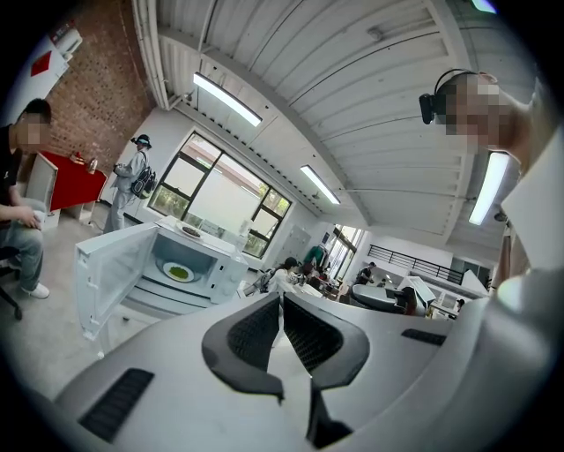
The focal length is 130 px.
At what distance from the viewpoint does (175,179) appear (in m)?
2.664

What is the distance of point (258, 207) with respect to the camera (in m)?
3.987

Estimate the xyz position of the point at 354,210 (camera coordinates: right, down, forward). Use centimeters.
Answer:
(207.8, -50.8, 351.7)

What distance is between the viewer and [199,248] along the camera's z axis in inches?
20.45

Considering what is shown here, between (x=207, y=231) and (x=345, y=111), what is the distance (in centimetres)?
339.0

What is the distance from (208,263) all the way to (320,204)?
13.636 feet

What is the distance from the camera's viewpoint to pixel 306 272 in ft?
15.102

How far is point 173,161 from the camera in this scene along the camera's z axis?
2515 millimetres

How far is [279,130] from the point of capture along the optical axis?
2.083 meters

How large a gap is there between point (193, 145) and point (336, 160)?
133.10 inches

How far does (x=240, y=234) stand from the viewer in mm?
3215

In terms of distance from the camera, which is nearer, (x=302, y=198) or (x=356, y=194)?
(x=356, y=194)

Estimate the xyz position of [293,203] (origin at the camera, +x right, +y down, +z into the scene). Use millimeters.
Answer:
(398, -818, 4333)

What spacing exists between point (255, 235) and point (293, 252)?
1327mm

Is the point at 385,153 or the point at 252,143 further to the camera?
the point at 252,143

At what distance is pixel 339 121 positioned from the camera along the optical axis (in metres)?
1.402

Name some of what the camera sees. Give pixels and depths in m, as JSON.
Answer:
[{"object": "green plate", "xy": [179, 272], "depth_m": 0.536}]
